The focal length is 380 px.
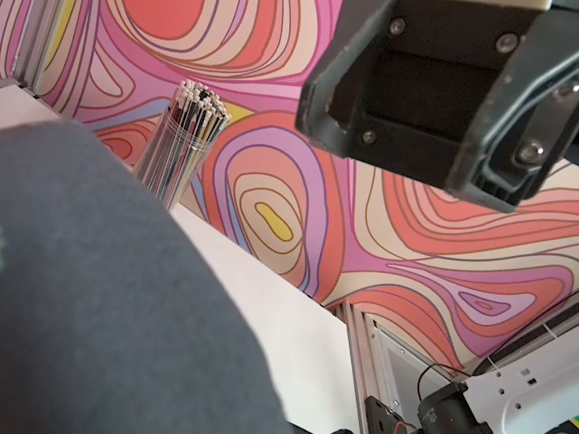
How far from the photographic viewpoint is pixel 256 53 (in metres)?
0.61

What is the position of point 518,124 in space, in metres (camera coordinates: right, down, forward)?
(0.081, -0.032, 0.166)

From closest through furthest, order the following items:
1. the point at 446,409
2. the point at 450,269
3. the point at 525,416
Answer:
the point at 525,416 → the point at 446,409 → the point at 450,269

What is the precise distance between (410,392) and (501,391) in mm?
272

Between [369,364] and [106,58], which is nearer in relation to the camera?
[106,58]

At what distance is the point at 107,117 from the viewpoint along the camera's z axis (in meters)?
0.66

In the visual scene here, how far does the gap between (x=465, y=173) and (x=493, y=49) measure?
6.2 cm

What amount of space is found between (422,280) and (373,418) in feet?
0.92

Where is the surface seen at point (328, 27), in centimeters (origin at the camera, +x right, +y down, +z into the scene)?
(5.0, -26.3, 60.0)

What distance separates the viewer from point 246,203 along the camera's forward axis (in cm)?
72.5

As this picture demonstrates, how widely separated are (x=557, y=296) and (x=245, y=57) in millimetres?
663

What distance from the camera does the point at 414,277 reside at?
78.2 centimetres

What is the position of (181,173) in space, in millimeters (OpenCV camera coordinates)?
(-156, -58, 528)

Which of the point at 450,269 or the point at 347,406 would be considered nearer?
the point at 347,406

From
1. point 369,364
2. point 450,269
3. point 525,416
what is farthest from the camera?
point 450,269

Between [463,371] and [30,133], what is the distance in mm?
956

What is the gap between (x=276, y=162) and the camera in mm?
689

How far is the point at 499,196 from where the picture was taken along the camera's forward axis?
16.8 cm

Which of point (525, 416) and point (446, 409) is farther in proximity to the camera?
point (446, 409)

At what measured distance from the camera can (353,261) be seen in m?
0.77

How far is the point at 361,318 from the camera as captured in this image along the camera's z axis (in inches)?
31.22

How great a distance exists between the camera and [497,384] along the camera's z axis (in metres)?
0.47

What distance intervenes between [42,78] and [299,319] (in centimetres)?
61.6
